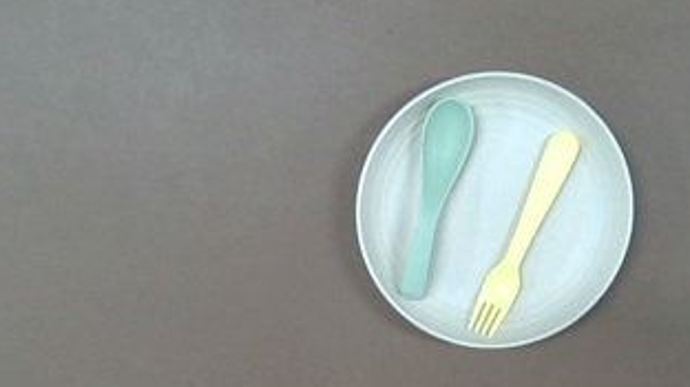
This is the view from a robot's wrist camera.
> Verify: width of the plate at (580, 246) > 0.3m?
No.
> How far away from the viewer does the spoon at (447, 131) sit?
24.5in.
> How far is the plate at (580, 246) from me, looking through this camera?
25.2in.
